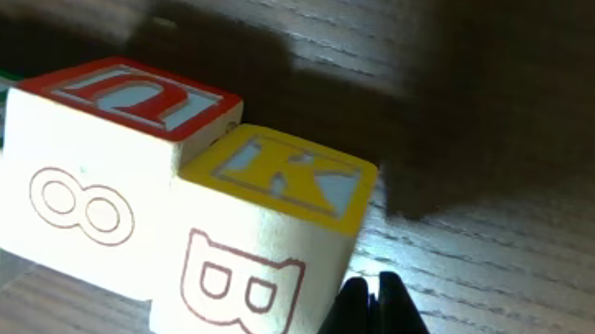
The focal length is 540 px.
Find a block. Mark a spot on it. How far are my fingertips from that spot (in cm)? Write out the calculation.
Where the fingertips would meet: at (360, 320), depth: about 9.5 cm
Block: at (270, 194), depth: about 8.1 cm
Forward = object depth - fingertip depth = 8.1 - 9.5 = -1.4 cm
Right of the fingertips: about -1.4 cm
Down from the fingertips: about -2.4 cm
Straight-line distance = sqrt(forward^2 + right^2 + down^2) = sqrt((-1.4)^2 + (-1.4)^2 + (-2.4)^2) = 3.1 cm
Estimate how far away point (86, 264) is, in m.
0.09
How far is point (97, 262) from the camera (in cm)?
8.4
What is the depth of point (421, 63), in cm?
10.0
